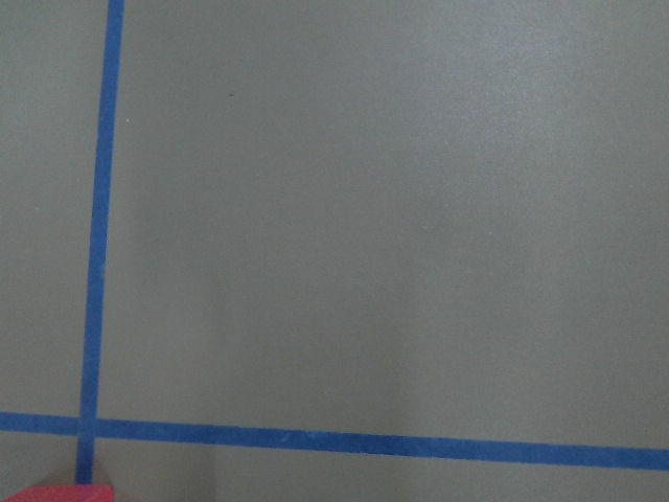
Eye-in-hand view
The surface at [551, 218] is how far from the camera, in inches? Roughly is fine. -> Depth: 10 in.
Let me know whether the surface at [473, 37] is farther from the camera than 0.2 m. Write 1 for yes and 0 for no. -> 1
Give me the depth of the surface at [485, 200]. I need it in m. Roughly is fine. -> Roughly 0.25 m from the viewpoint.
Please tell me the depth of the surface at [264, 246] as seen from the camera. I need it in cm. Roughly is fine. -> 26 cm or so.
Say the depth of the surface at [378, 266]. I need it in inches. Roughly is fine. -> Around 10 in.
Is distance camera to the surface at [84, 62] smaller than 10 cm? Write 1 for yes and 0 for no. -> 0
